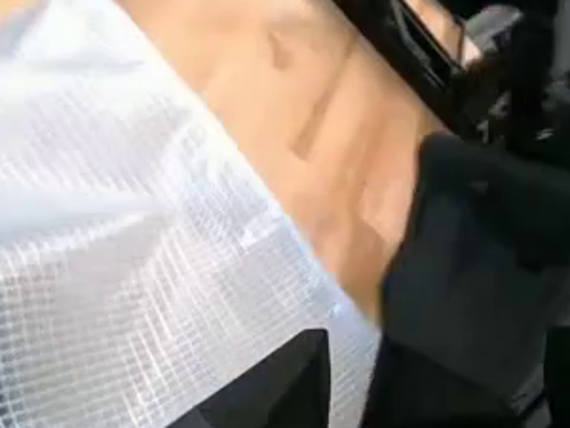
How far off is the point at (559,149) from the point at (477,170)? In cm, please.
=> 1.7 cm
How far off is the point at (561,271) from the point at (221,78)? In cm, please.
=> 35.3 cm
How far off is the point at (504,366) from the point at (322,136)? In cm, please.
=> 38.9 cm
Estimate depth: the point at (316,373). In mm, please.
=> 87 mm
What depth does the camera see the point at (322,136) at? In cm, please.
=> 48.9 cm
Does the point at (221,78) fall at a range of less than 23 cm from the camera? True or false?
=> false
